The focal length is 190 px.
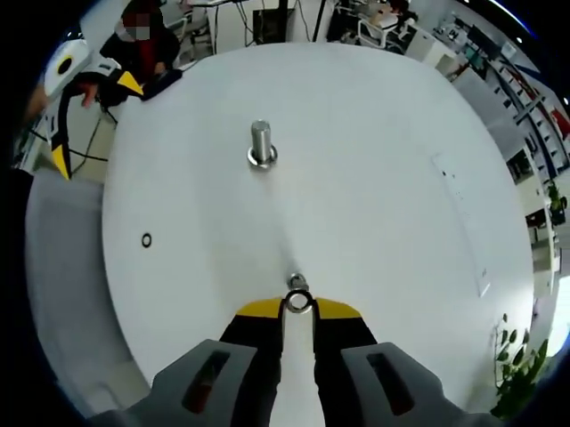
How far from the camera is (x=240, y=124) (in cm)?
24.6

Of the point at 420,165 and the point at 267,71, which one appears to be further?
the point at 267,71

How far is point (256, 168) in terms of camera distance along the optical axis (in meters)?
0.226

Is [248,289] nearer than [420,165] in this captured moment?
Yes

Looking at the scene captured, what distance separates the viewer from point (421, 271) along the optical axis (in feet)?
0.679

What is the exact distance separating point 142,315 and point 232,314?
128 mm

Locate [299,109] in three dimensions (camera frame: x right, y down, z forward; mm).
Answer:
(12, -170, 263)

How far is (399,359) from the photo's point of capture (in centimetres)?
4.4

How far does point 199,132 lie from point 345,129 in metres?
0.221

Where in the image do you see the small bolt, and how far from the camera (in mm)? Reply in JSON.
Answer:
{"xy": [297, 283], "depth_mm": 187}

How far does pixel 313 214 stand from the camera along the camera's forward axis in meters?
0.216

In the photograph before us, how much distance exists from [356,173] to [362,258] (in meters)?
0.112

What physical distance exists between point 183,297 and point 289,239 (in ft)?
0.465

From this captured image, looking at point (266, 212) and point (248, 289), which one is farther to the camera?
point (266, 212)

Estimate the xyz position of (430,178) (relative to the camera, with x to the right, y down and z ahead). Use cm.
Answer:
(23.5, -6.7, 25.3)

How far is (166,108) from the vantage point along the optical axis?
0.251 m

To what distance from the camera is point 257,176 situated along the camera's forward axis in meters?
0.223

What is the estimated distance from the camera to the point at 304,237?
20.8 centimetres
